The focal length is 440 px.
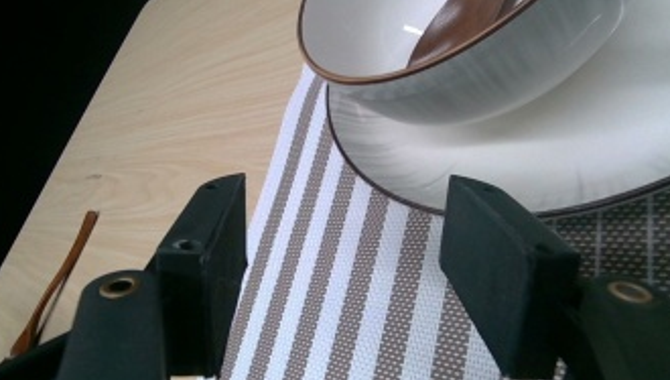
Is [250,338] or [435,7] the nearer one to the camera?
[435,7]

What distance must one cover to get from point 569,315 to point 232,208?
6.2cm

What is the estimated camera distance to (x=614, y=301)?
67 mm

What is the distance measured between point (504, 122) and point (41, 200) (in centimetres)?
61.1

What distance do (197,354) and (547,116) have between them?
5.68 inches

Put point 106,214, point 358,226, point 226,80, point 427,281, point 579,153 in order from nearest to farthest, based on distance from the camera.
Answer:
point 579,153, point 427,281, point 358,226, point 226,80, point 106,214

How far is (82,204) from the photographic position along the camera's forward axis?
457mm

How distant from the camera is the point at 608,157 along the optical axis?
0.143 metres

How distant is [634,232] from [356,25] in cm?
12.0

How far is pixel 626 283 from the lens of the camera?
0.235ft

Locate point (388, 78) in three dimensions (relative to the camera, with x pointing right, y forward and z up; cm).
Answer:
(1.5, 12.4, 3.1)

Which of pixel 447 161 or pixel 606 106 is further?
pixel 447 161

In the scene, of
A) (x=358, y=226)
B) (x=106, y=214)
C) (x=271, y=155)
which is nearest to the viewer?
(x=358, y=226)

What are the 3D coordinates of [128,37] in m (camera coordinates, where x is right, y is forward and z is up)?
(-0.324, 0.661, 0.240)

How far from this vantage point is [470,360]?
0.496 feet

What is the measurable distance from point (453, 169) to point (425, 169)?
0.43 inches

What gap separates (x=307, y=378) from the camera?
186 millimetres

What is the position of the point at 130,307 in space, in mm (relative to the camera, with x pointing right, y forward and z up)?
(-30, 62, -17)

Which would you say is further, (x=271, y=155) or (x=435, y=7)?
(x=271, y=155)

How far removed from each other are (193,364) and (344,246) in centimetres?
13.1

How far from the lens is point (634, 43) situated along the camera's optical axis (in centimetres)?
15.7

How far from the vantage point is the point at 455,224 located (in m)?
0.098

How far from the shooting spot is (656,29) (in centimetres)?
15.5
